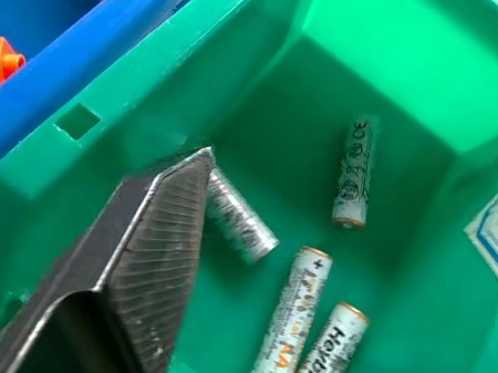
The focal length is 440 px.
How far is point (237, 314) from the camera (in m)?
0.171
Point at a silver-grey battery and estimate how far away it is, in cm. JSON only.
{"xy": [240, 224], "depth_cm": 17.4}
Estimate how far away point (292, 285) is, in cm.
17.2
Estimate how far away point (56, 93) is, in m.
0.113
